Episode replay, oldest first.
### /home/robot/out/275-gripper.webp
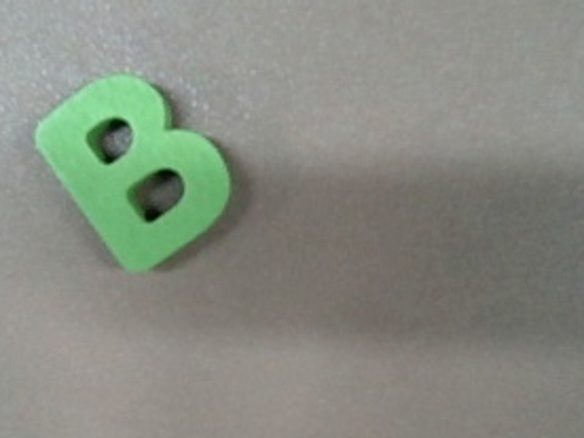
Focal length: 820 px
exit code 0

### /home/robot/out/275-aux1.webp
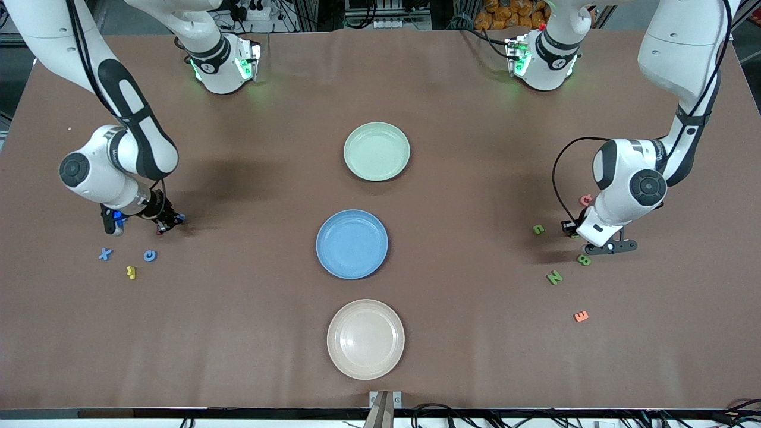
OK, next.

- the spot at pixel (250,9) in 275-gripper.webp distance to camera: 143 mm.
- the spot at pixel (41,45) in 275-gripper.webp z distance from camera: 143 mm.
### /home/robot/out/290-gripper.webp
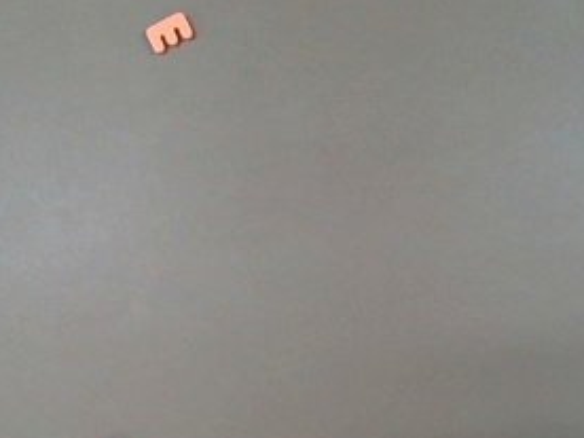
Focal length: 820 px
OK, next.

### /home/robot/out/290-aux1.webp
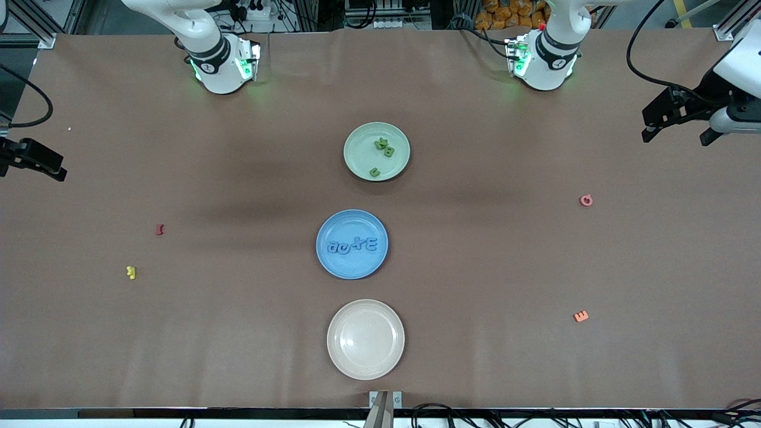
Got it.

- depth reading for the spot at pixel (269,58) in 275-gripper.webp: 144 mm.
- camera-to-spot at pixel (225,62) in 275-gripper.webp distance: 144 mm.
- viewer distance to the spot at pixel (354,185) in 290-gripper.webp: 632 mm.
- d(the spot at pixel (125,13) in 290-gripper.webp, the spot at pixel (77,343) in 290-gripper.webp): 253 mm.
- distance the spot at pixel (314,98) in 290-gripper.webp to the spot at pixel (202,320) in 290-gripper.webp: 188 mm.
